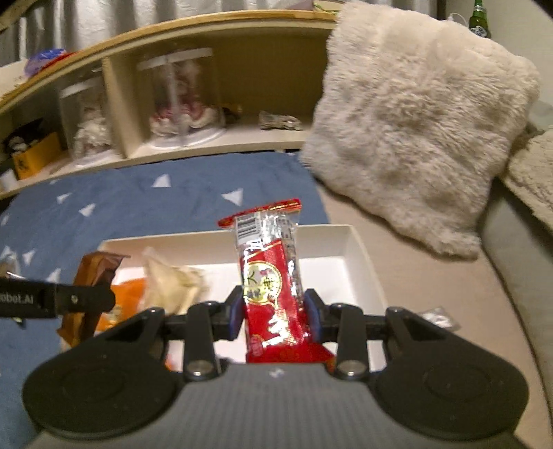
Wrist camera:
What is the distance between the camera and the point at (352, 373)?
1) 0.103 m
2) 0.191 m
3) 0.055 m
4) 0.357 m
3
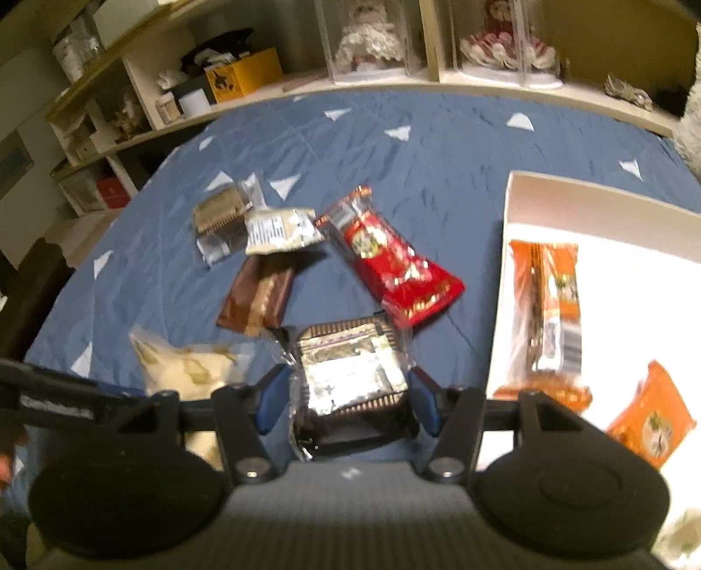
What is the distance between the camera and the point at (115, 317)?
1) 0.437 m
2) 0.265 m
2
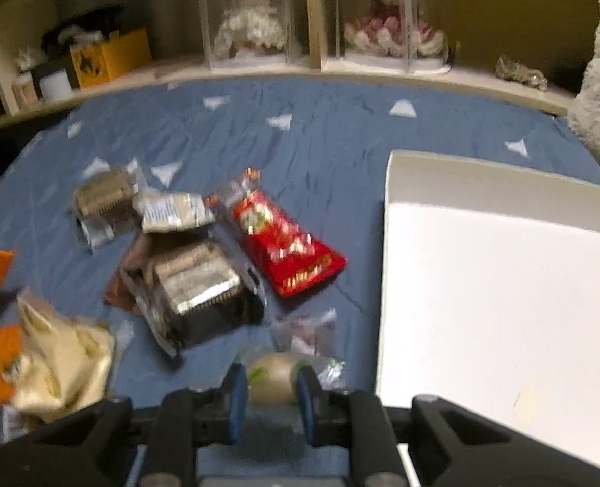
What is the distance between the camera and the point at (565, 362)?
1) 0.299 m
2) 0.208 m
2
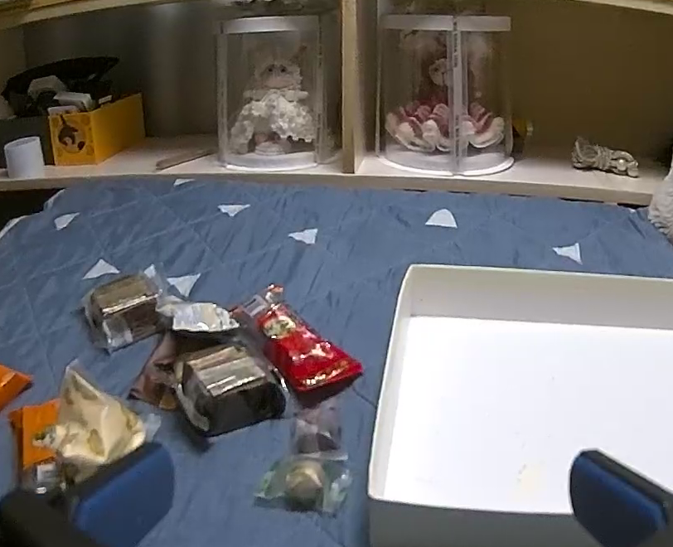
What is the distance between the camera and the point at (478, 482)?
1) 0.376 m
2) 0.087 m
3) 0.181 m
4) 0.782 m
1
